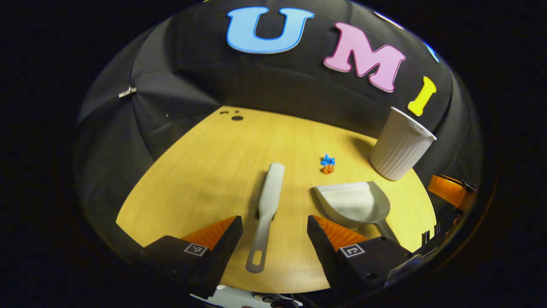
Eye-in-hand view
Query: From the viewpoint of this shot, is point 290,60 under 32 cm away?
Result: no
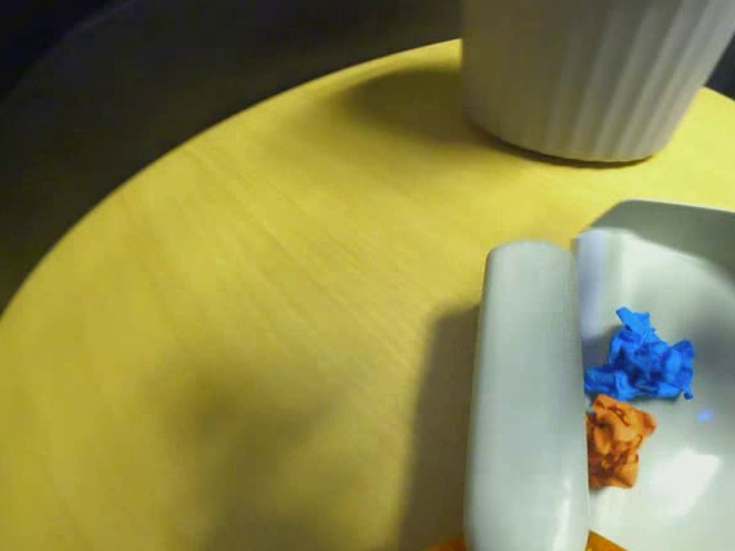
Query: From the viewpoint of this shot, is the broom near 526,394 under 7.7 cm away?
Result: no
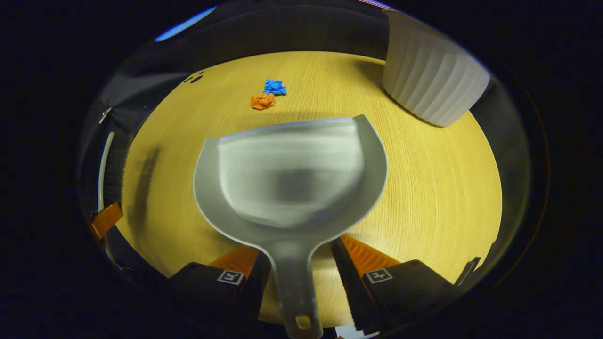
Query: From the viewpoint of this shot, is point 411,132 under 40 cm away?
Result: yes
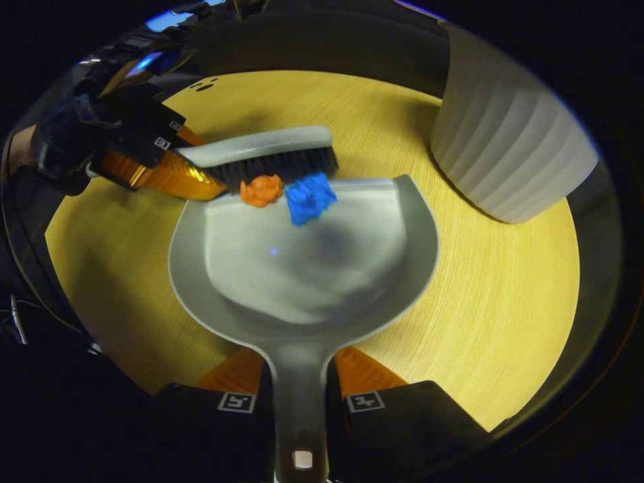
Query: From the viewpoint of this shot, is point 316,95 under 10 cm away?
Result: no
